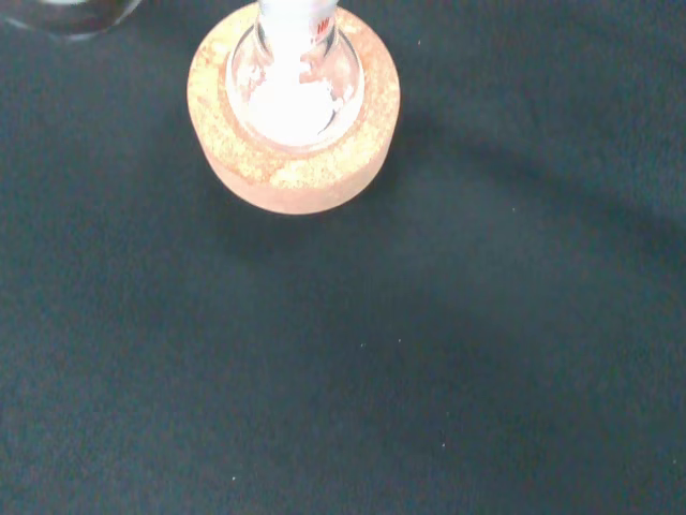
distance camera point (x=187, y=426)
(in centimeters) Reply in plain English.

The camera is separated from point (x=187, y=426) by 23.8 centimeters.

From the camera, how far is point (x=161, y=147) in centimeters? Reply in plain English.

The picture puts point (x=161, y=147) at a depth of 26.3 centimeters.

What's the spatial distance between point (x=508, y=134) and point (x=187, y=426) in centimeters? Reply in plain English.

The vector from point (x=508, y=134) to point (x=187, y=426) has a length of 17.3 centimeters.

